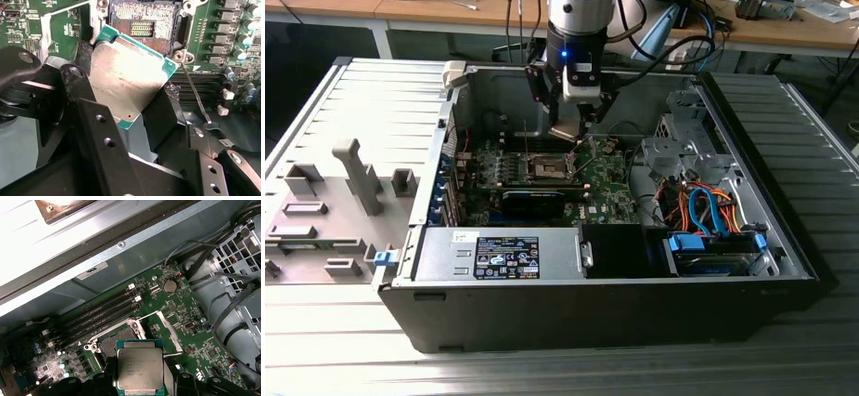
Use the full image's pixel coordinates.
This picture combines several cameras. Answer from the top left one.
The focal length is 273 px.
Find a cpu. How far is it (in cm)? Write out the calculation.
Location: (130, 75)
Edges: (93, 49), (152, 98)
Apparent span = √((152 − 93)² + (98 − 49)²) = 77 px
Physical span ≈ 4.2 cm
Depth = focal length × physical span ÷ apparent span = 273 × 4.2 ÷ 77 = 14.9 cm
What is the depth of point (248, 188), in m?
0.10
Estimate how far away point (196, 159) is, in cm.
9.6
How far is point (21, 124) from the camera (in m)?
0.27
